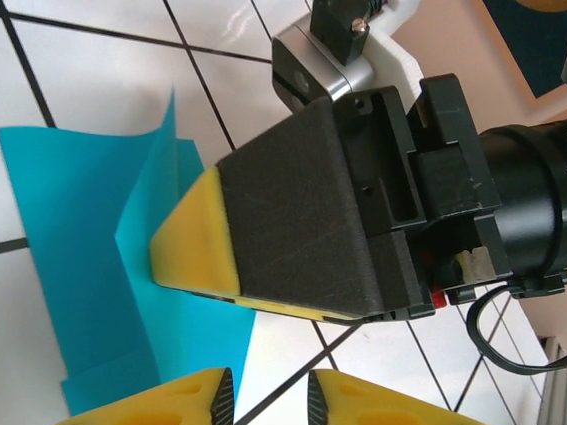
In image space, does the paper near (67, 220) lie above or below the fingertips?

Above.

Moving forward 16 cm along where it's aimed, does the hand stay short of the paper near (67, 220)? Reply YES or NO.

NO.

